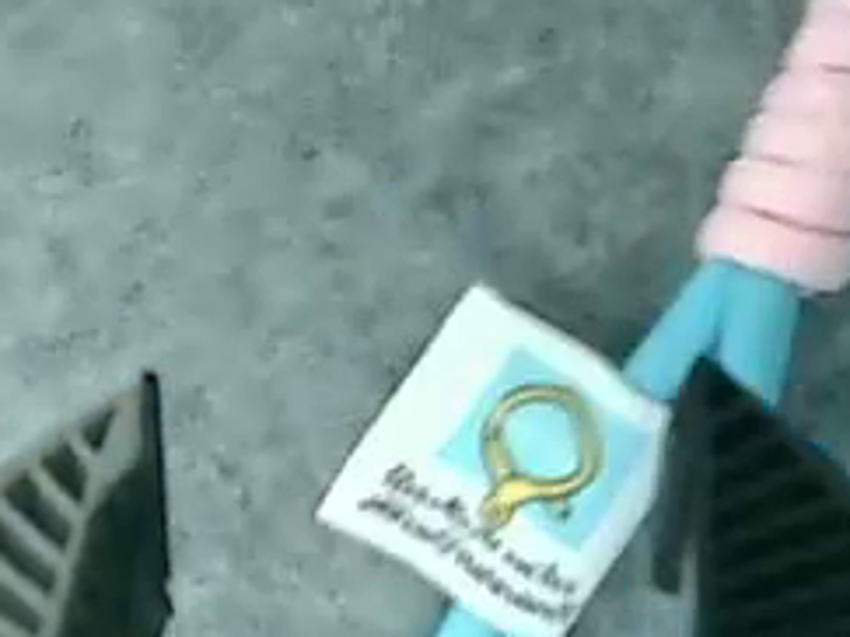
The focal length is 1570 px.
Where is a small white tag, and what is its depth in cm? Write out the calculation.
Location: (501, 477)
Opposite edges: (437, 582), (584, 347)
Span in the image = √((584 − 437)² + (582 − 347)²) = 277 px
True span ≈ 2.9 cm
Depth = focal length × true span ÷ span in the image = 1570 × 2.9 ÷ 277 = 16.4 cm
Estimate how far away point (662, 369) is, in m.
0.161
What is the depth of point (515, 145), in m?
0.162
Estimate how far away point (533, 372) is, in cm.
16.3
